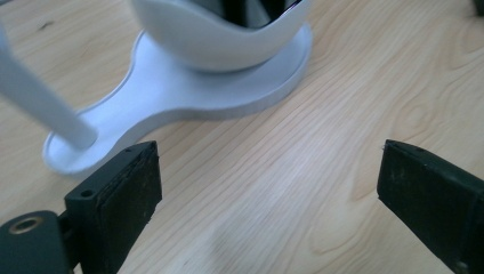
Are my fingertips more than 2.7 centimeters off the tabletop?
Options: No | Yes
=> Yes
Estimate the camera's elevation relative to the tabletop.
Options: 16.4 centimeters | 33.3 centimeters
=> 16.4 centimeters
